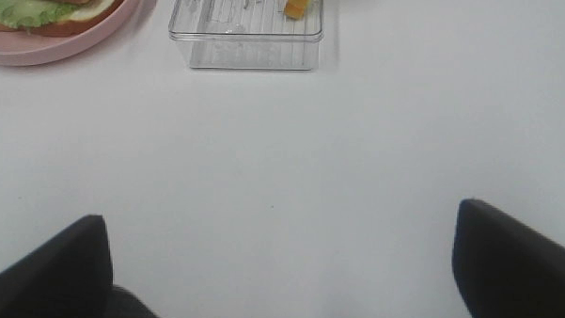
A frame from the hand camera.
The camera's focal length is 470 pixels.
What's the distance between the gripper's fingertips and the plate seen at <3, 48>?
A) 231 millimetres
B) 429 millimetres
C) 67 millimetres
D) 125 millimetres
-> B
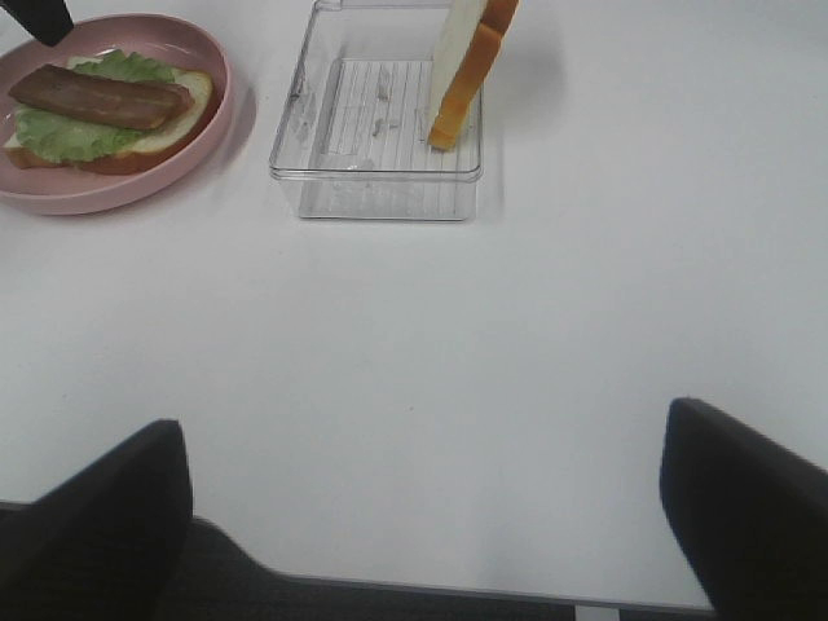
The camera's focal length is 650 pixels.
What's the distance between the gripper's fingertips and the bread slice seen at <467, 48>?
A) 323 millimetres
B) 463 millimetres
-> A
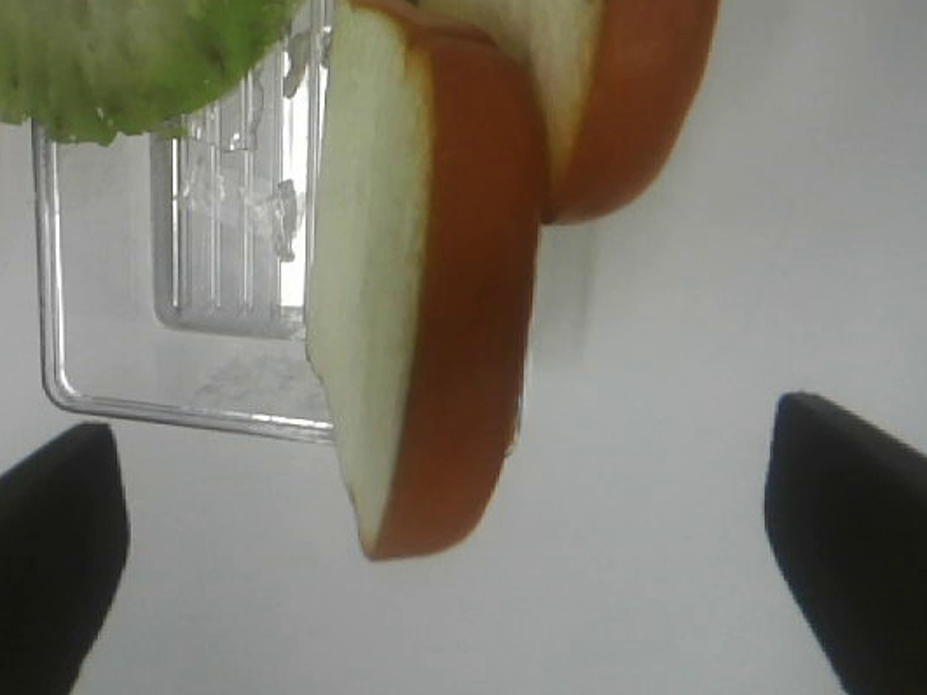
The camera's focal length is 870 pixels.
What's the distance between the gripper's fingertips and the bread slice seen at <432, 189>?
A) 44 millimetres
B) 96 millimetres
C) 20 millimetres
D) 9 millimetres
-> A
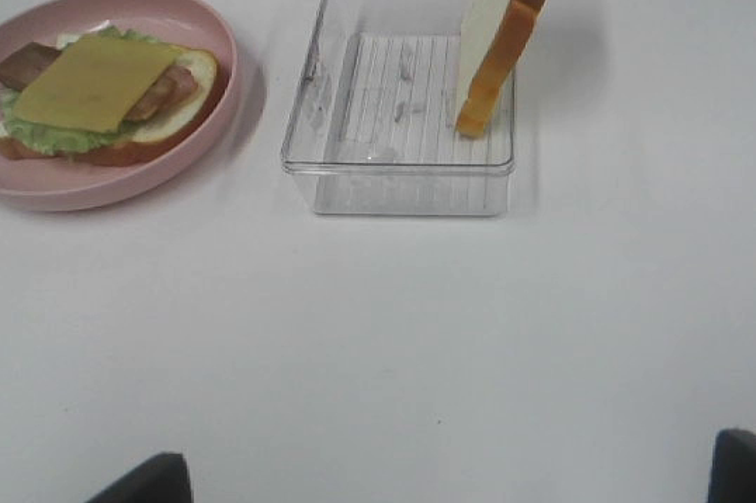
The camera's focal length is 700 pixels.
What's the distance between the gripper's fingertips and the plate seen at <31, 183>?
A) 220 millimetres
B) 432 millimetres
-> B
